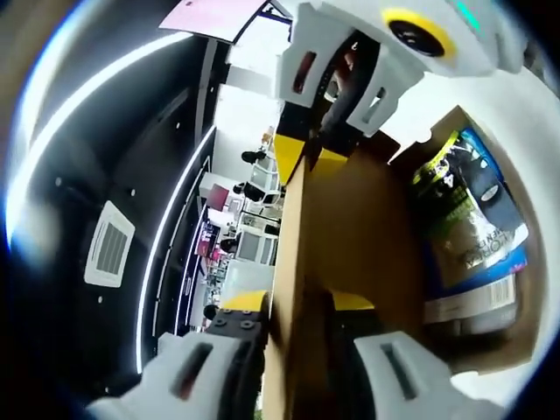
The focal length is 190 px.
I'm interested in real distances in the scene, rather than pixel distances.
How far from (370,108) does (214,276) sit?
495.6cm

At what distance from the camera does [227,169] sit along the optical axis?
5.661 metres

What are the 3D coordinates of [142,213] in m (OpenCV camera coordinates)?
(-2.405, 0.033, 2.258)

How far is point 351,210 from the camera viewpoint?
0.181 meters

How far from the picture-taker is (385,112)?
99 mm

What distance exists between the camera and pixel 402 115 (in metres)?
0.350

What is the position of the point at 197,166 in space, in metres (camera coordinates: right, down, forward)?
(-2.551, -1.227, 4.446)

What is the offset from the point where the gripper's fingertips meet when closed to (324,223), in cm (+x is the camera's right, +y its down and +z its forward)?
(3.1, -4.0, 3.4)

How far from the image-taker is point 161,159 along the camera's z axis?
252.3cm

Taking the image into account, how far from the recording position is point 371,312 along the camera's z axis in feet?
0.245

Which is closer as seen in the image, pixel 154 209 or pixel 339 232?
pixel 339 232

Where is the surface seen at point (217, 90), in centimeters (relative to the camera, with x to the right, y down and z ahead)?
(-197.3, -324.1, 386.0)

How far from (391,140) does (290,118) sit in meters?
0.195

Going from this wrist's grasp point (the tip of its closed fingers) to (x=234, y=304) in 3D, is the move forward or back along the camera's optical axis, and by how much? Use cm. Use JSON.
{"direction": "back", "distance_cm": 3.7}

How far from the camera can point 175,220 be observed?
3.778 m

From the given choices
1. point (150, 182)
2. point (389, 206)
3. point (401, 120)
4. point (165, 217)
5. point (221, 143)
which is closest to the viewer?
point (389, 206)

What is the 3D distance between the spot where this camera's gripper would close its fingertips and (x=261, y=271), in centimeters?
93.0

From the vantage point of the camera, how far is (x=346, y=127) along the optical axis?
0.364ft

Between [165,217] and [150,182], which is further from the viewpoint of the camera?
[165,217]

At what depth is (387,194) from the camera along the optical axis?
0.219 m

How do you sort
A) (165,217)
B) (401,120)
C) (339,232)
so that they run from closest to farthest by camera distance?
(339,232) < (401,120) < (165,217)

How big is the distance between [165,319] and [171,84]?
522.1 cm

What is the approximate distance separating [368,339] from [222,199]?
143.70 inches

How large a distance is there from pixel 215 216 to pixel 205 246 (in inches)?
60.82

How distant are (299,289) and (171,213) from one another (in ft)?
14.118

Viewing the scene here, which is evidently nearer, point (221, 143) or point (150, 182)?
point (150, 182)

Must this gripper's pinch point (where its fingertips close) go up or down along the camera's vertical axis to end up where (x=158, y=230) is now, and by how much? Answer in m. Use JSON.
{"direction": "down", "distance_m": 0.315}
